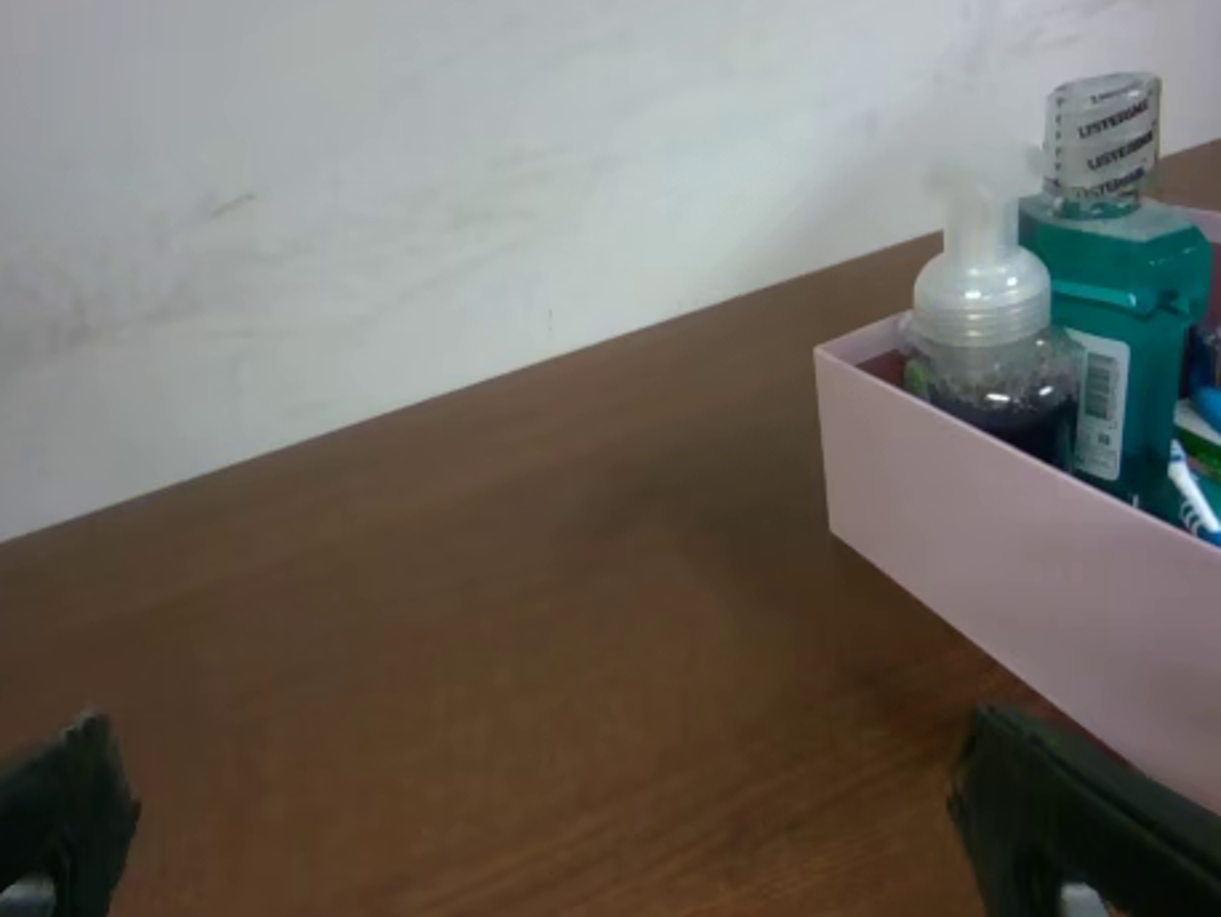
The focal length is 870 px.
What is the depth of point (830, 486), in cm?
37.8
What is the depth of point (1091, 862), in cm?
7.3
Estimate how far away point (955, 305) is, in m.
0.29
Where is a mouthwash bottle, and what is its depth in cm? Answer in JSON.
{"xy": [1121, 246], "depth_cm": 27.7}
